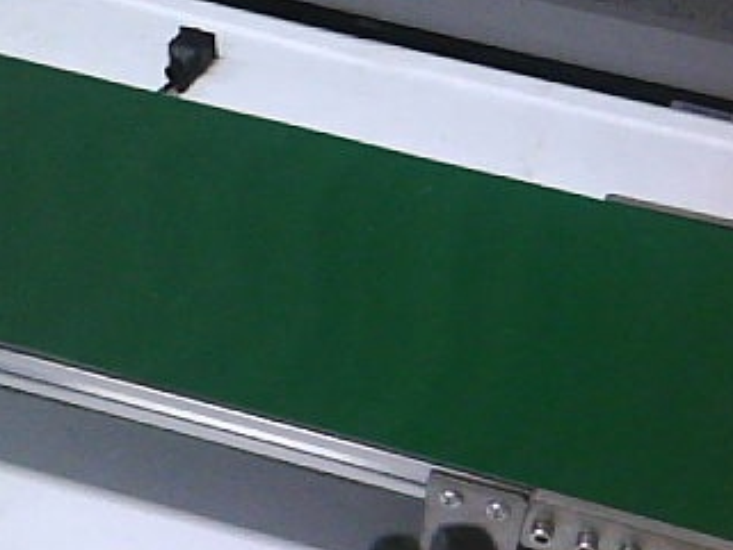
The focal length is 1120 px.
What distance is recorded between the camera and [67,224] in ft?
1.417

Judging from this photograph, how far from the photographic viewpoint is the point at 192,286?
412 millimetres

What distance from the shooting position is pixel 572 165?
58.0 cm

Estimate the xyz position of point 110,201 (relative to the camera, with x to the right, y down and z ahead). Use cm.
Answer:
(-9.8, -2.8, 44.2)

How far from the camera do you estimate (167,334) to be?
0.396 meters

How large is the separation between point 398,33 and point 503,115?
8.8 cm

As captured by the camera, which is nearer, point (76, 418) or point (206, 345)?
point (206, 345)

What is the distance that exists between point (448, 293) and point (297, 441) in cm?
8.4

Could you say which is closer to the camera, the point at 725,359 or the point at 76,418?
the point at 725,359

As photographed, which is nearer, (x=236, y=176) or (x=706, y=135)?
(x=236, y=176)

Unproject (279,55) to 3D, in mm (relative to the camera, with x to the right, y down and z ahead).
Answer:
(-48, -122, 636)

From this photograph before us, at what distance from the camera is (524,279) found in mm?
421

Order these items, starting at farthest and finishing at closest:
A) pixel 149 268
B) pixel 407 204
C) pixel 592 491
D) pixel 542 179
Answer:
1. pixel 542 179
2. pixel 407 204
3. pixel 149 268
4. pixel 592 491

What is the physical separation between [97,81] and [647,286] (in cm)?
24.9

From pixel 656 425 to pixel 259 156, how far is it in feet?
0.641

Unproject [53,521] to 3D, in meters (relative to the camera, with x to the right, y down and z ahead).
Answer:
(-0.115, 0.091, 0.421)

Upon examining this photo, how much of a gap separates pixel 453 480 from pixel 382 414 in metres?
0.033

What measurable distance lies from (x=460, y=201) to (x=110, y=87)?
0.160m

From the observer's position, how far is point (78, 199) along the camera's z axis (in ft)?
1.451

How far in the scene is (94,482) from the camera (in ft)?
1.424

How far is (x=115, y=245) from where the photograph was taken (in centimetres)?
42.6

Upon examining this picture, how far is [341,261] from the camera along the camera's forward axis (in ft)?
1.392

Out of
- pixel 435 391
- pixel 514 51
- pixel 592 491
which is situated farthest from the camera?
pixel 514 51
